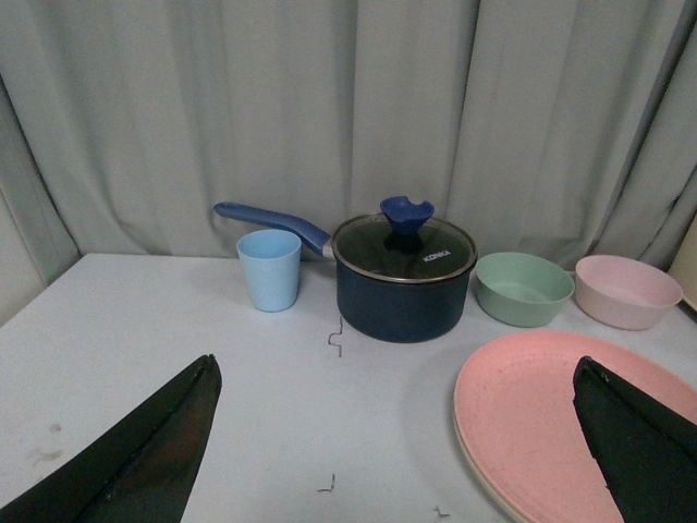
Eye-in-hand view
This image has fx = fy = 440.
Distance between the spot at pixel column 659, row 219 and the pink plate at column 523, row 426 please
15.2 in
Distance between the spot at pixel column 432, row 232 and the spot at pixel column 440, row 342 please
5.2 in
Distance between the spot at pixel column 88, row 108 and the spot at pixel column 187, row 341 please
12.0 in
Distance between the spot at pixel column 239, row 169 and the spot at pixel column 670, row 211 please
22.6 in
How far from the camera would you say the pink plate at column 523, row 426 is?
15.2 in
Guess how far the spot at pixel column 88, row 108 is from the lens.
20.4 in
From the camera's point of view, which is nearer: the spot at pixel column 670, row 211 or the spot at pixel column 187, row 341?
the spot at pixel column 187, row 341
how about the spot at pixel column 432, row 232, is it farther than 50 in from the camera
Reply YES or NO.
NO
